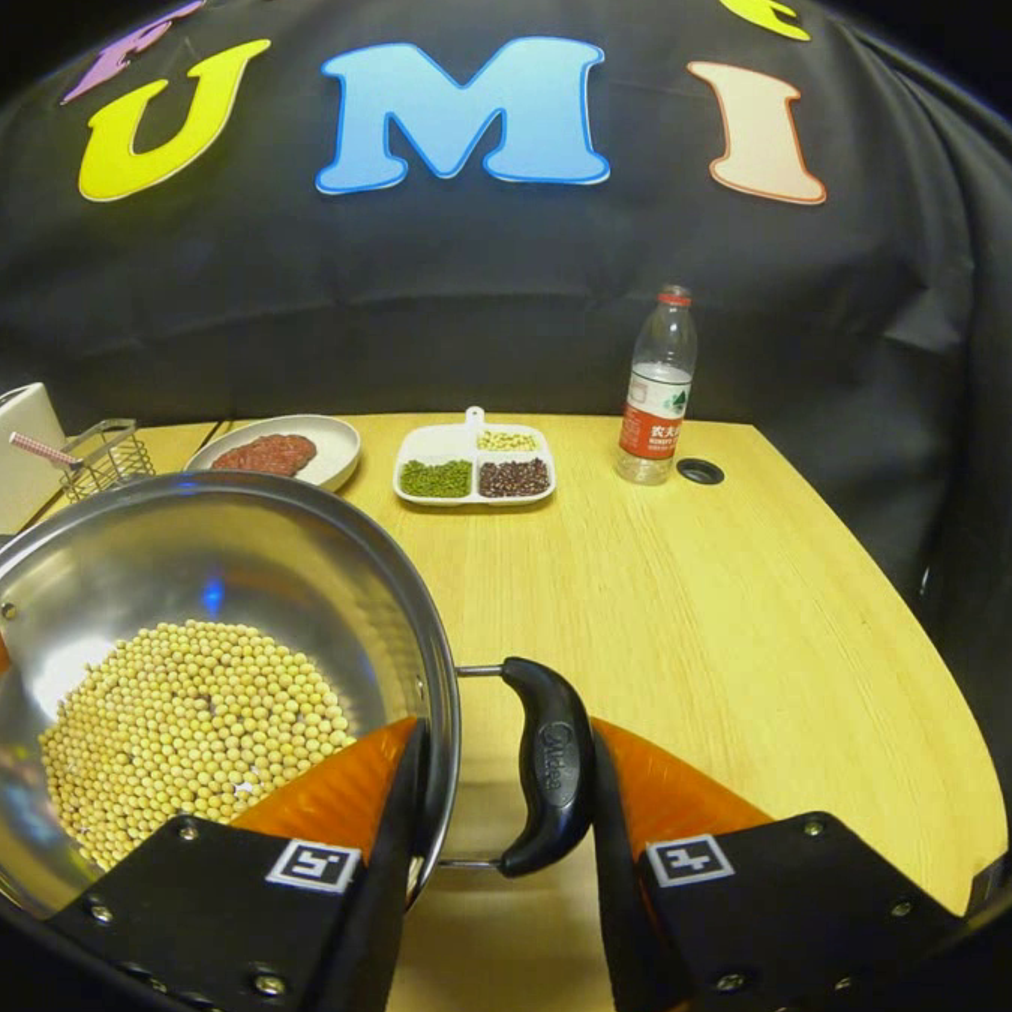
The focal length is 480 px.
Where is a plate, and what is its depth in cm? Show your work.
Pixel: (438, 443)
Edges: (396, 456), (550, 456)
Apparent span = 550 - 396 = 154 px
Physical span ≈ 16.5 cm
Distance from the camera = focal length * physical span / apparent span = 480 * 16.5 / 154 = 51.4 cm
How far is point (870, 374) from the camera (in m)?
0.513
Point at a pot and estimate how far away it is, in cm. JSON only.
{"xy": [231, 547], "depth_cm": 22.2}
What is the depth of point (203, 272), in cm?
48.2
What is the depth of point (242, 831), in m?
0.064
